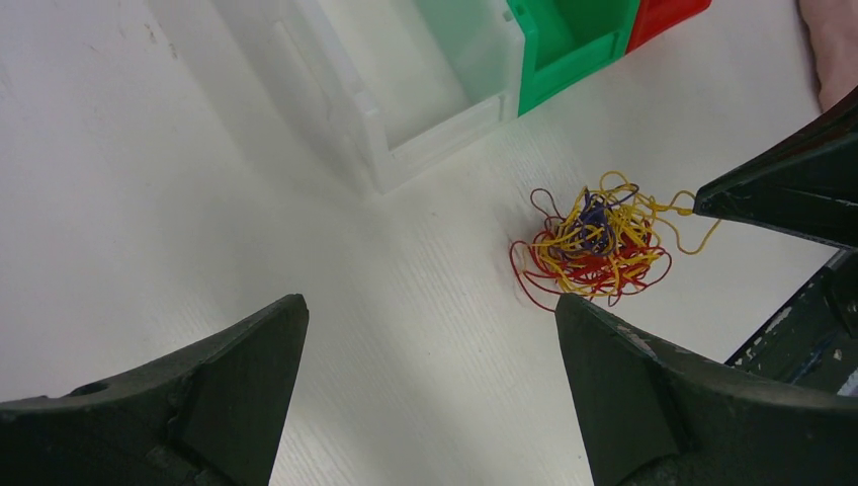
Question: Figure out the distance from the fingertips to the red bin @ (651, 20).
Answer: about 335 mm

